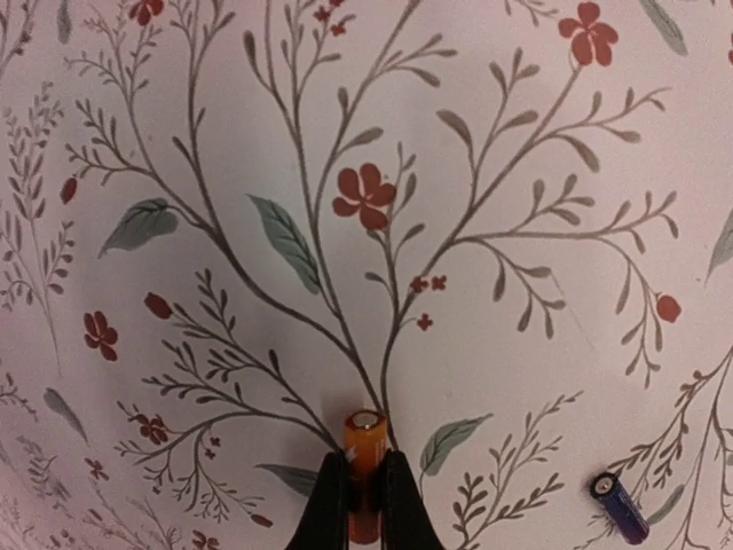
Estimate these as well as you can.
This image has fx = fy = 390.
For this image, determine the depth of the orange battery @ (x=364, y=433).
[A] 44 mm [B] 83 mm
B
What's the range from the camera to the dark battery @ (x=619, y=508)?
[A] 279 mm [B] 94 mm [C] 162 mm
B
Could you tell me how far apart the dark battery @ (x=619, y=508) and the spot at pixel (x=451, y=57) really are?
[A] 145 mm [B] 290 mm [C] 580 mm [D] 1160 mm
A
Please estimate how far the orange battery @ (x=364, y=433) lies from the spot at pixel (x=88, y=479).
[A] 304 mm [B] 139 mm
B
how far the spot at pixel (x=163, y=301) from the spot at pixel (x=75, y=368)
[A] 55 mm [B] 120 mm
A
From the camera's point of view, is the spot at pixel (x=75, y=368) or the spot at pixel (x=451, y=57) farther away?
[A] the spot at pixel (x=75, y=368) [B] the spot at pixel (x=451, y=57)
A
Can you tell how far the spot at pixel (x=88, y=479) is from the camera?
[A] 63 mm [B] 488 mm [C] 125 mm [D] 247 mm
C
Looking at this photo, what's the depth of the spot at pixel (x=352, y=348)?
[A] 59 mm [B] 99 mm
B
